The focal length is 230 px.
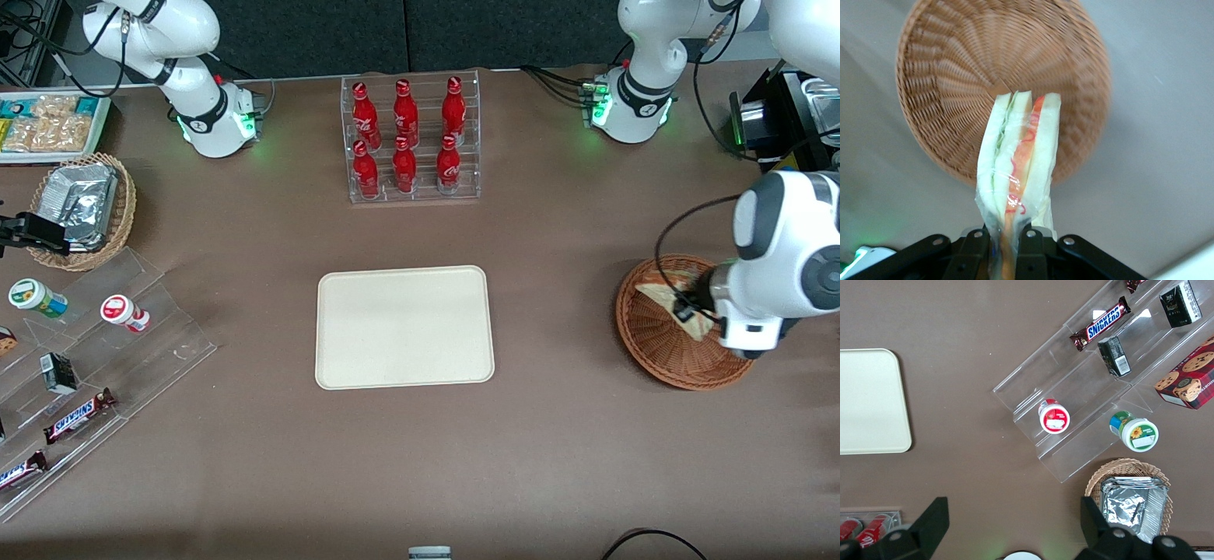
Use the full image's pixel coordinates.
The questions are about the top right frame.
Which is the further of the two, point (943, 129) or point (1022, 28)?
point (943, 129)

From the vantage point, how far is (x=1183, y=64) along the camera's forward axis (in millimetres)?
283

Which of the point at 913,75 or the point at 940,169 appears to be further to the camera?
the point at 940,169

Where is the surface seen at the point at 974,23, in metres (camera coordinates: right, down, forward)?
(-0.074, -0.164, 0.309)

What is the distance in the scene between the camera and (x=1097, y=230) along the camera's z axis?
39.8cm

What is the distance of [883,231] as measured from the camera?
1.730ft

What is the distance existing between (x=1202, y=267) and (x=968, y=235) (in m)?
0.44

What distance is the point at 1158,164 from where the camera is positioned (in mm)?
334

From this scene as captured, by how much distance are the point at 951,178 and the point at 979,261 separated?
36.3 centimetres

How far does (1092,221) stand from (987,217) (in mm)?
307

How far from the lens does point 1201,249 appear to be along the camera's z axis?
366mm

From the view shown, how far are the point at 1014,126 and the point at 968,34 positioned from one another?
22.3cm

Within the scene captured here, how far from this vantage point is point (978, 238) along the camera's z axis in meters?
0.11

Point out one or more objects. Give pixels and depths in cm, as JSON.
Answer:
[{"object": "wrapped sandwich", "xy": [1018, 167], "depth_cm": 14.2}]

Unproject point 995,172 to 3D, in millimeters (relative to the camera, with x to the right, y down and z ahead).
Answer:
(-21, 18, 141)

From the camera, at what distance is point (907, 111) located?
0.33 metres

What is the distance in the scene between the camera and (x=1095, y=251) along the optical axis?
0.10 meters

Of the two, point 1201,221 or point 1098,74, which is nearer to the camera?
point 1098,74
